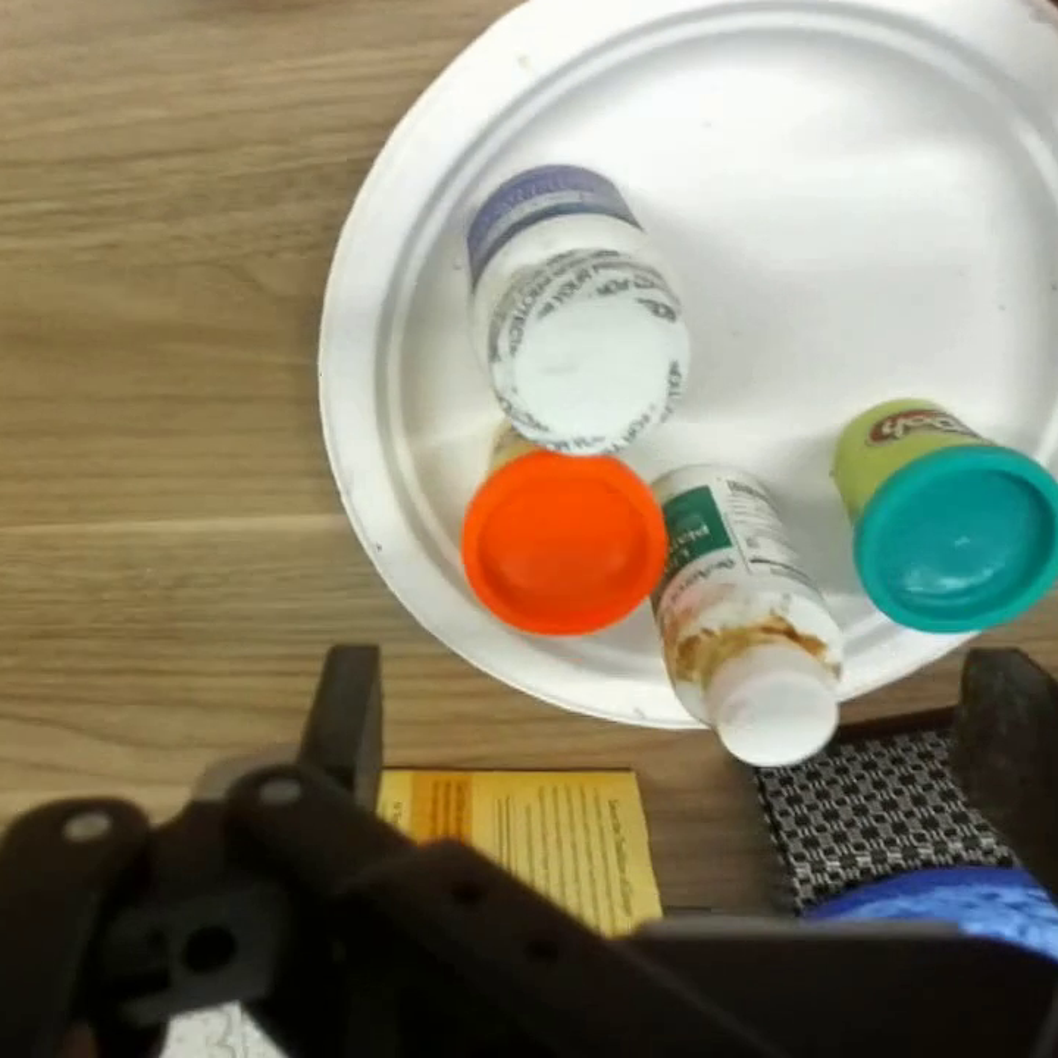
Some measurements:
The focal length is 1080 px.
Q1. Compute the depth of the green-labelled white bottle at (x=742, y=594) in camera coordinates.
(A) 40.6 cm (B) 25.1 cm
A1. B

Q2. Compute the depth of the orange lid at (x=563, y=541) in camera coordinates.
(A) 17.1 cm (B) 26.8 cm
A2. B

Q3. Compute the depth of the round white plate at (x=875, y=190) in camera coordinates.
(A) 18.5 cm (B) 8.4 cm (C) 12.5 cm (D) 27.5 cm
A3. D

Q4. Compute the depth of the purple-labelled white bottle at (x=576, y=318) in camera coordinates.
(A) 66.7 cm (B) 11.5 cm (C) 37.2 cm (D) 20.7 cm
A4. D

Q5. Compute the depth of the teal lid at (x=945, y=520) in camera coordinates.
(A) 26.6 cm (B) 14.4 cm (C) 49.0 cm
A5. A

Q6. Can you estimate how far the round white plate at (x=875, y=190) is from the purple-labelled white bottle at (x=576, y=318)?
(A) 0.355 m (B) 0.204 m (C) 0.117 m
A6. C

